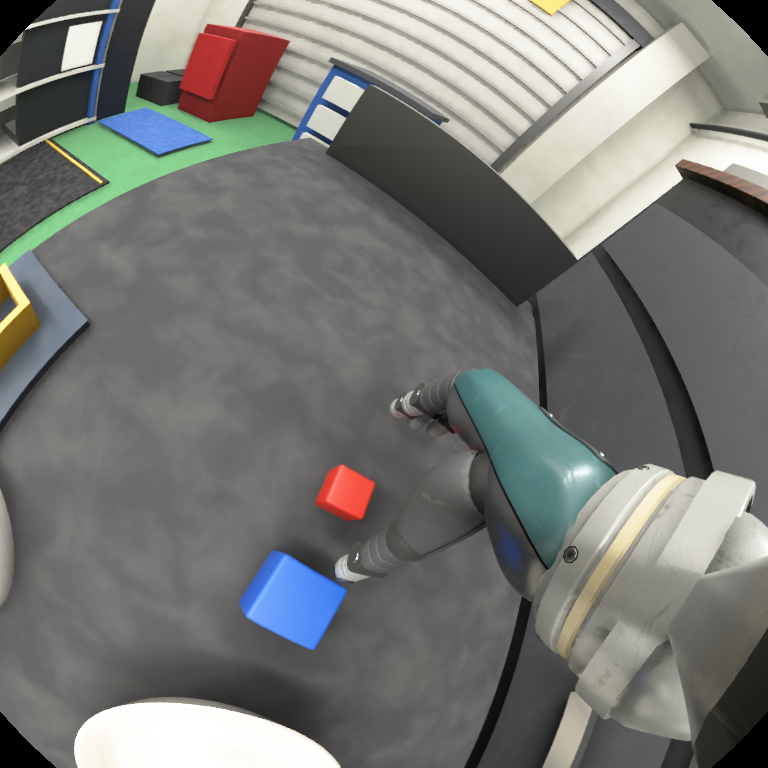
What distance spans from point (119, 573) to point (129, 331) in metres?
0.185

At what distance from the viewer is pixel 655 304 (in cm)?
38.7

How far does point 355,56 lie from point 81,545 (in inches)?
138.20

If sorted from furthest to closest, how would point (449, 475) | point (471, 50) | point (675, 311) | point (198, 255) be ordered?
point (471, 50) → point (675, 311) → point (198, 255) → point (449, 475)

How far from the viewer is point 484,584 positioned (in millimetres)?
267

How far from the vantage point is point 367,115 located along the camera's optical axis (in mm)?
423

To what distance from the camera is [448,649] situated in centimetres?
21.1

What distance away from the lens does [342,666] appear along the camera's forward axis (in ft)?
0.535

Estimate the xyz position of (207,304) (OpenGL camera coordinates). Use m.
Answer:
(-0.161, 0.072, -0.239)

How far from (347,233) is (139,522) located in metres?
0.418

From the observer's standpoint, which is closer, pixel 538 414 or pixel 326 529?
pixel 538 414

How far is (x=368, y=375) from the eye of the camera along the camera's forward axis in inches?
12.07

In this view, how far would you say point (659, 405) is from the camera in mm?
307

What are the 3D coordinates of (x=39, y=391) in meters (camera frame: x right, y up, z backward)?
(-0.260, -0.006, -0.122)

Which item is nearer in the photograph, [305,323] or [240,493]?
[240,493]

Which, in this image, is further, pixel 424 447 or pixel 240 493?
pixel 424 447

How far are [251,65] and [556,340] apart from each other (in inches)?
128.60

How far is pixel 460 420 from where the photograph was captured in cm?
11.8

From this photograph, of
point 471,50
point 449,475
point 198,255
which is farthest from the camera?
point 471,50

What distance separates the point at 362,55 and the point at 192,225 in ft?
10.279

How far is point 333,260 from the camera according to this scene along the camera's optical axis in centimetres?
35.6

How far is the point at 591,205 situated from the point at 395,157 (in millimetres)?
2985

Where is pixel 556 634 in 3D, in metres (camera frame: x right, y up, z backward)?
(0.040, -0.059, -0.046)
